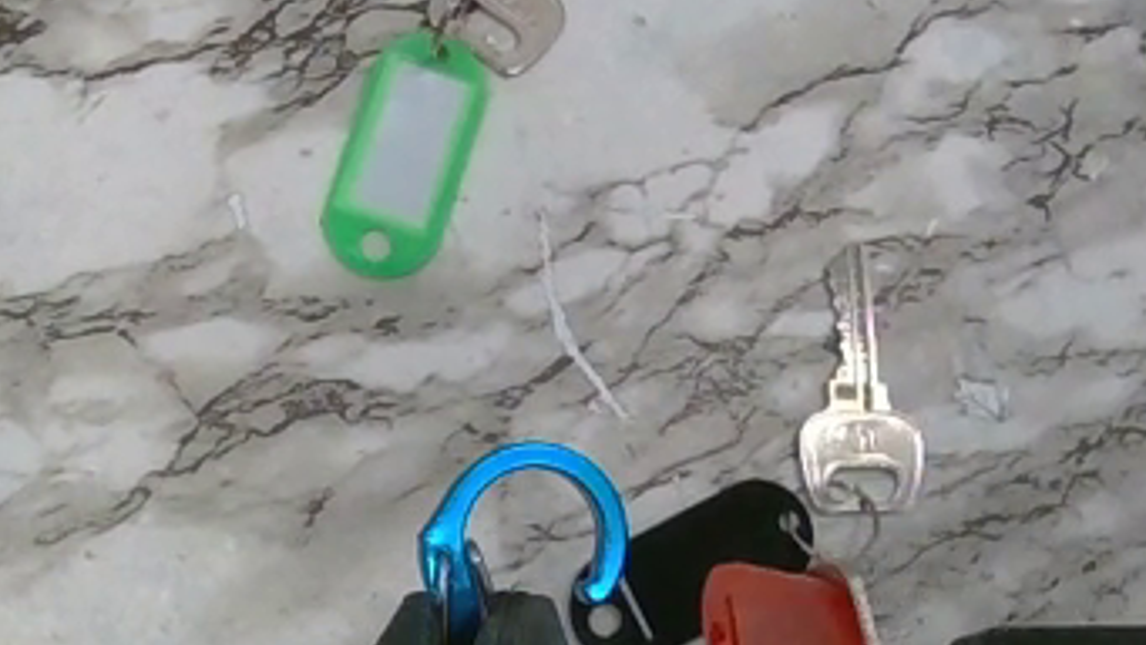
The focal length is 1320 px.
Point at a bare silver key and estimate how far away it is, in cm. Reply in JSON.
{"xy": [855, 435], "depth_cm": 25.3}
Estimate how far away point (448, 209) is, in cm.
24.6
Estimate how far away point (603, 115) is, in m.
0.255
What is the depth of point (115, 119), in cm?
24.1
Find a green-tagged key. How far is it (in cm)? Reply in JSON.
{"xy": [425, 105], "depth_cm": 24.7}
